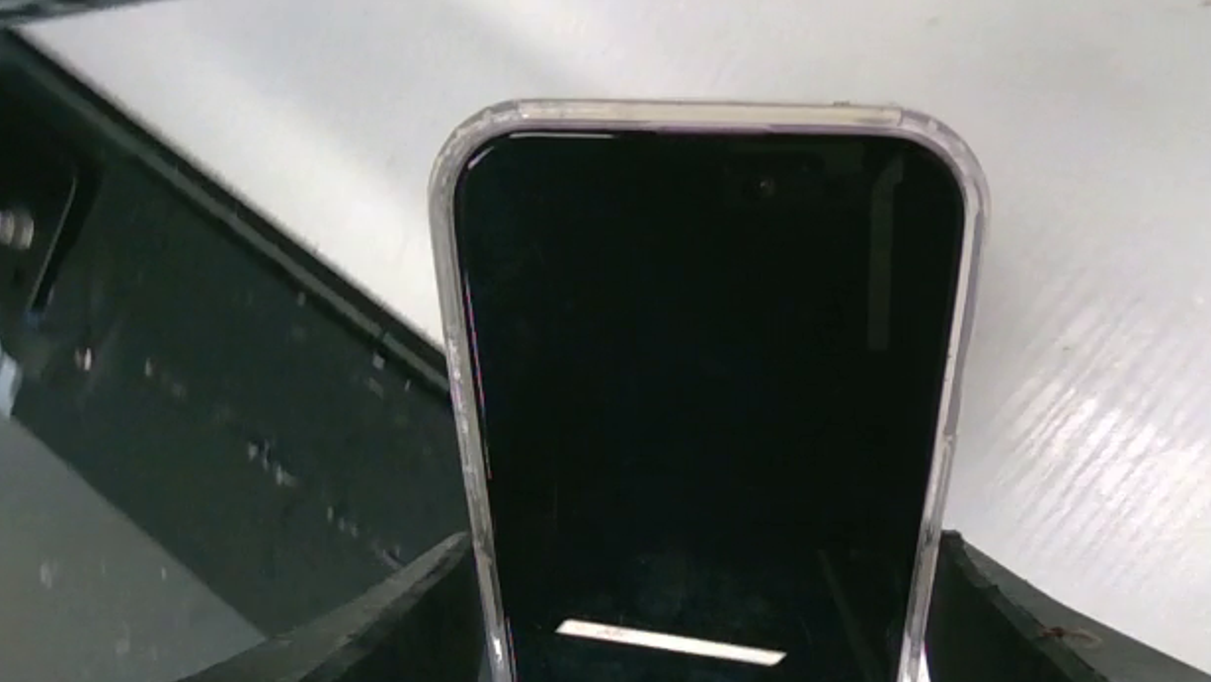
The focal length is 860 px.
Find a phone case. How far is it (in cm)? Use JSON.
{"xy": [538, 113], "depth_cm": 12.0}
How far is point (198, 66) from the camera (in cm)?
31.6
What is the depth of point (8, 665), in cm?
38.6
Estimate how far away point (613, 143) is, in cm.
11.9
